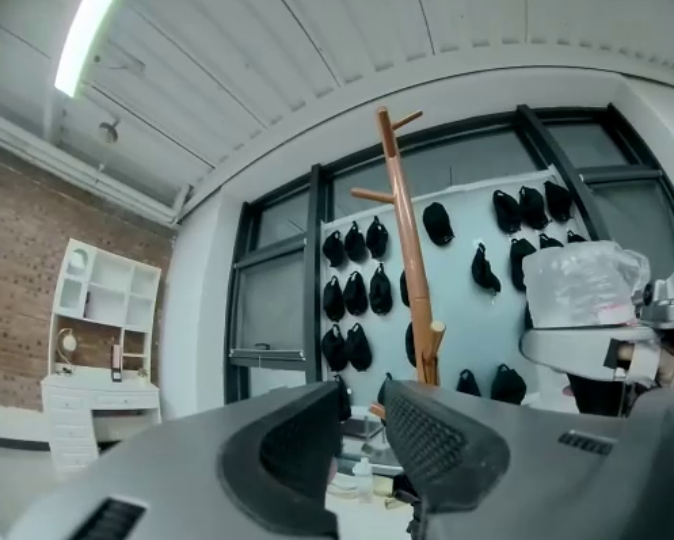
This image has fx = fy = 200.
[request] how far apart the spot at pixel (282, 367) and the rack at (404, 246)
In m, please. Use a full sentence.
[reply] Measured in 3D, the distance from the spot at pixel (282, 367) to the rack at (404, 246) is 1.26 m.
[request] The spot at pixel (193, 224) to the spot at pixel (323, 293), how far in m? Use a full sentence.
[reply] A string stretched from the spot at pixel (193, 224) to the spot at pixel (323, 293) would measure 1.91 m.
[request] What's the as-the-crow-flies distance from the spot at pixel (238, 144) to the spot at pixel (263, 319) in m? Use a full sentence.
[reply] Going straight from the spot at pixel (238, 144) to the spot at pixel (263, 319) covers 1.63 m.
